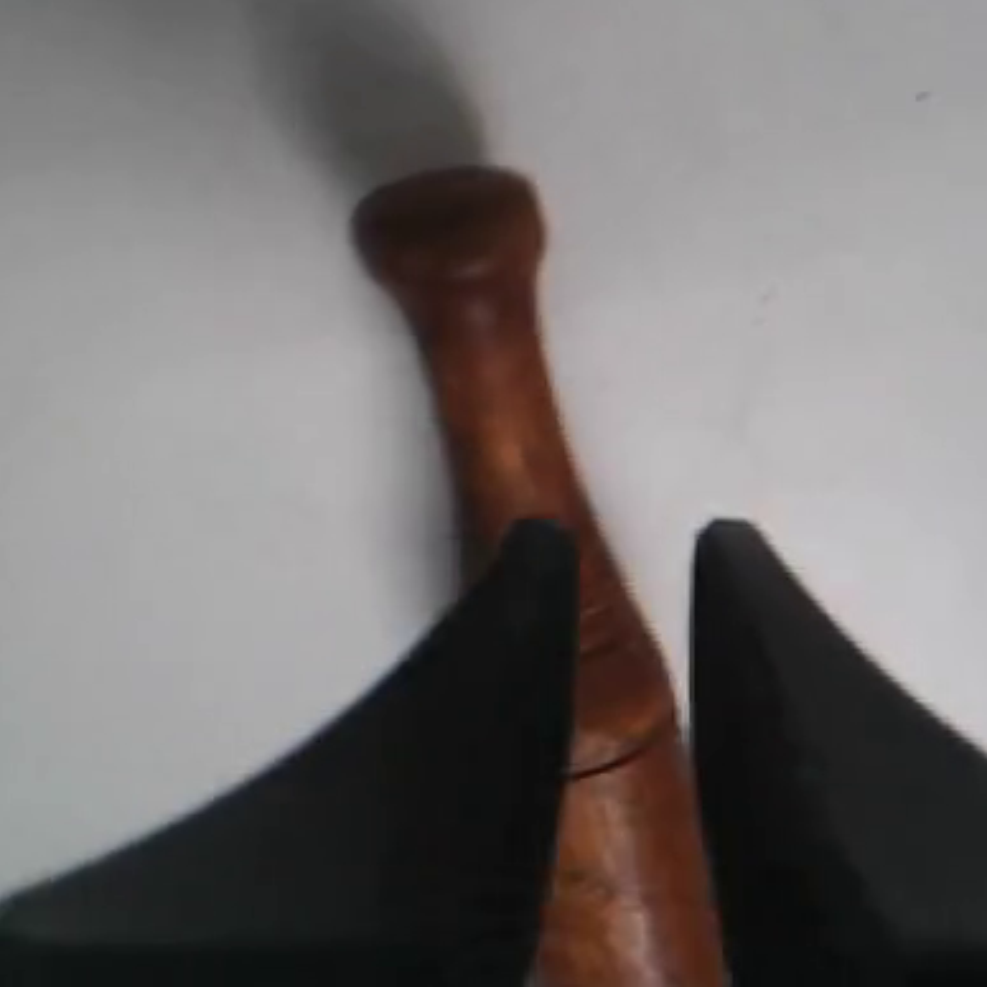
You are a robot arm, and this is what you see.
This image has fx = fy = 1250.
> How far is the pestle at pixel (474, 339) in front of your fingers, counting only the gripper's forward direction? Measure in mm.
About 45 mm along the axis.
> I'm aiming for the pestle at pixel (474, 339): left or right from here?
Left, no doubt.
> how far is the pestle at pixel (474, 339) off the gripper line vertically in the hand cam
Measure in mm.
You need 18 mm up.
